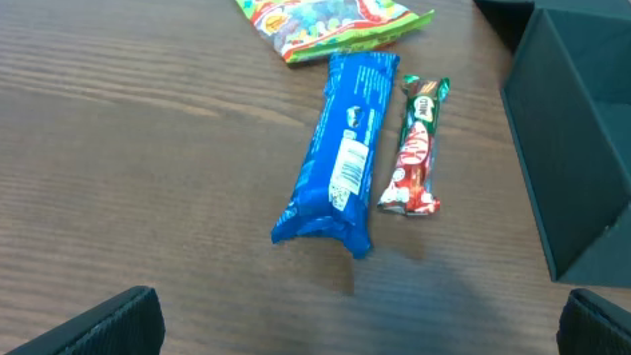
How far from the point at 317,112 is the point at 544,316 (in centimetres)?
20.2

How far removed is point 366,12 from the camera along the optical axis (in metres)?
0.38

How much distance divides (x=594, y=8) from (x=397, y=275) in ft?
1.40

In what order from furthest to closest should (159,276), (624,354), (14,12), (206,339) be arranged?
(14,12), (159,276), (206,339), (624,354)

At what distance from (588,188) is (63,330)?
0.23 m

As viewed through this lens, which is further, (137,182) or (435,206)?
(137,182)

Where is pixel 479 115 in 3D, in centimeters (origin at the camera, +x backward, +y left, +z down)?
(-33.3, -13.1, -4.9)

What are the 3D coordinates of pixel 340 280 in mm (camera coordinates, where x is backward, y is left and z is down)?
(-241, -14, 57)

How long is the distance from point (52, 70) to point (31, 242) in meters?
0.16

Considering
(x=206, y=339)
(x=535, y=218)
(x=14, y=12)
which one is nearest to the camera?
(x=206, y=339)

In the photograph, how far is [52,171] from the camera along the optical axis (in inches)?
11.19

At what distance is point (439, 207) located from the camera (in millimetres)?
250

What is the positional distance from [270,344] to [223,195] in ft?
0.32

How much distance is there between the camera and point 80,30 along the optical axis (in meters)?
0.38

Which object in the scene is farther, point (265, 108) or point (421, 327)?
point (265, 108)

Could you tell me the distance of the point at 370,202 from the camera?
0.905 feet

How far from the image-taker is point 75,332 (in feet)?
0.25

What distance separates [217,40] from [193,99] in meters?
0.08

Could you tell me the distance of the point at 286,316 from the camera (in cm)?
22.8

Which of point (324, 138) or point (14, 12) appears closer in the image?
point (324, 138)

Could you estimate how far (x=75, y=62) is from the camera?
0.35 metres

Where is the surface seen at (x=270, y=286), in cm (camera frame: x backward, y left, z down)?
(-23.8, 2.3, 5.8)

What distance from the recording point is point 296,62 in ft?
1.16
